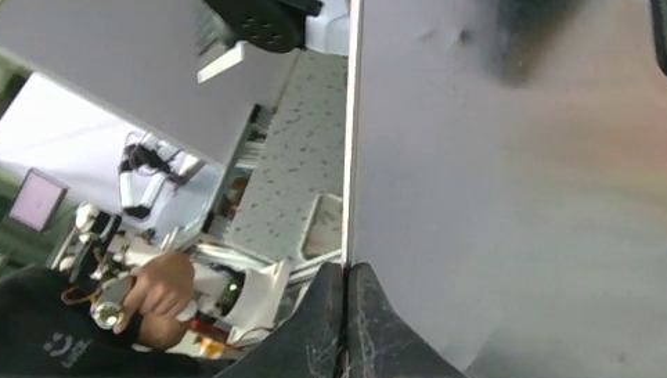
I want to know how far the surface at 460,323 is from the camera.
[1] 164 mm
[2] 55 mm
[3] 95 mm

[1]

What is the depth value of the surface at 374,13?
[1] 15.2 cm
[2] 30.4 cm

[1]

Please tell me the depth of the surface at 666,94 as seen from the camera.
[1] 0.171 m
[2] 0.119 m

[1]

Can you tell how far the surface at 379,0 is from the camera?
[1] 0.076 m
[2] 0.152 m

[2]

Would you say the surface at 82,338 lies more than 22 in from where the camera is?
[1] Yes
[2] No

[1]

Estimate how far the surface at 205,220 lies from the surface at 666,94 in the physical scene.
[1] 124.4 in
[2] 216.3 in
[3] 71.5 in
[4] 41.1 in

[3]

